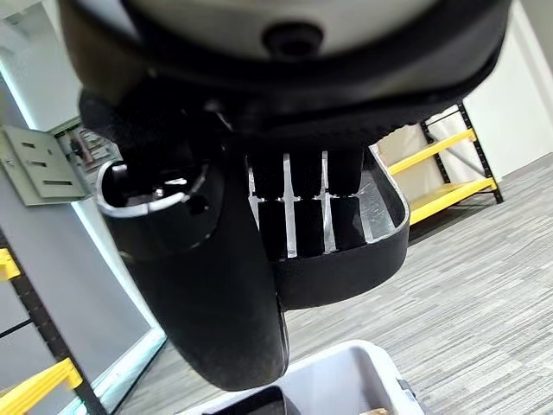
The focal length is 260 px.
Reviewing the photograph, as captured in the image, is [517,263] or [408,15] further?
[517,263]

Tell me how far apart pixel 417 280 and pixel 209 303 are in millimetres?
1582

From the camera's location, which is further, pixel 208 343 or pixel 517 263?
pixel 517 263

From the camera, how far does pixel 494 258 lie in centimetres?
124.1

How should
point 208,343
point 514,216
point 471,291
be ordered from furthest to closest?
point 514,216 → point 471,291 → point 208,343

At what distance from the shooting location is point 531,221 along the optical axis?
1.380 meters

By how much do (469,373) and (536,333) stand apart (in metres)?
0.247

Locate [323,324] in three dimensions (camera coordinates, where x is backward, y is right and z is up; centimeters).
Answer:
(-142.7, 26.7, -59.9)

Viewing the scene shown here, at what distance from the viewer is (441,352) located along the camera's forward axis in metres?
0.894

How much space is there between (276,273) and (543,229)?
5.838ft

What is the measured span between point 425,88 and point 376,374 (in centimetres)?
39.4

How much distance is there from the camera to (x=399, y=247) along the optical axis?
94 millimetres

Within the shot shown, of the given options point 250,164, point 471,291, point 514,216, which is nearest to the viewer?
point 250,164

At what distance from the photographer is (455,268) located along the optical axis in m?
1.329

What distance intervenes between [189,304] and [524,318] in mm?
1203

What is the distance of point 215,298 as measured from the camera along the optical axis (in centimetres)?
6.5

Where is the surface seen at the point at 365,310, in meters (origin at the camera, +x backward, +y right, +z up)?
(-1.362, 0.474, -0.499)

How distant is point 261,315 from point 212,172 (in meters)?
0.039

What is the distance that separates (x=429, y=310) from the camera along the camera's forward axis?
3.692ft

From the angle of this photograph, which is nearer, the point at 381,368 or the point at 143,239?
the point at 143,239

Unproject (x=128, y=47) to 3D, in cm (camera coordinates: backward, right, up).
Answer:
(-4.3, -2.4, 2.8)

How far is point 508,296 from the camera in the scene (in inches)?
38.40

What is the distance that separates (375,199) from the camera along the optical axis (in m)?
0.107
